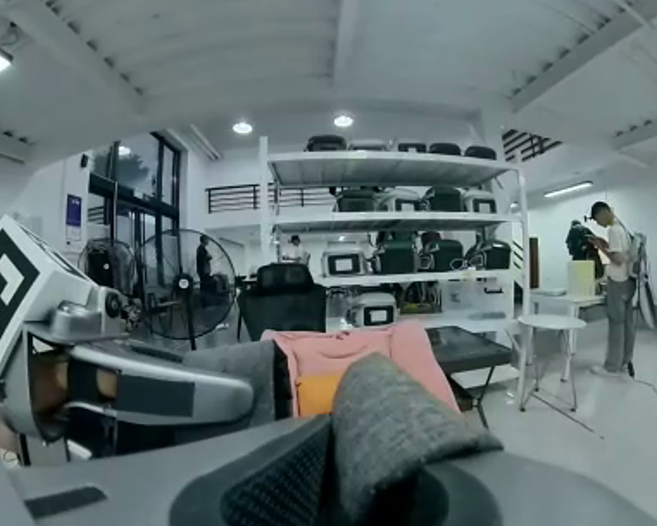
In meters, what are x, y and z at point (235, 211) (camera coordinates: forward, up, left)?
(7.472, 1.545, 2.741)

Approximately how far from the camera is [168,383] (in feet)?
0.387

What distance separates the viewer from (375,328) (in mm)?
1033

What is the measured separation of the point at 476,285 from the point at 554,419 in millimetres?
1214

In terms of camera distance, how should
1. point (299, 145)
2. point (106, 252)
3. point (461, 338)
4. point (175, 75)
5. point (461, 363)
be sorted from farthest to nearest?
1. point (299, 145)
2. point (106, 252)
3. point (175, 75)
4. point (461, 338)
5. point (461, 363)

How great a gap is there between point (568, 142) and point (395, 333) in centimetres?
372.9

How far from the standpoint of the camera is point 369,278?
1.721 meters

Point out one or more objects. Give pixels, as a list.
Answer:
- pink armchair (366, 347)

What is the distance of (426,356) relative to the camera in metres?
0.879

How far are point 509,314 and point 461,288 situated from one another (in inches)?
20.00

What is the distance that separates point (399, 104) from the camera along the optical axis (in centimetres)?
235.6

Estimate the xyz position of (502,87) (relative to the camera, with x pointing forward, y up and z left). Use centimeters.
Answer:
(218.2, 192.5, -180.7)

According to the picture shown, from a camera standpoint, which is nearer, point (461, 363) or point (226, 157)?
point (461, 363)

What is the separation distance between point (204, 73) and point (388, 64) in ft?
5.574

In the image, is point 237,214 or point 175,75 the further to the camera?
point 237,214

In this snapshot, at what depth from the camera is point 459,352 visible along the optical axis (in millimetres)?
1180

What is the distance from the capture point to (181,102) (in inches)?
87.70

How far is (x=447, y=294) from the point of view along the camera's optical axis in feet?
7.562
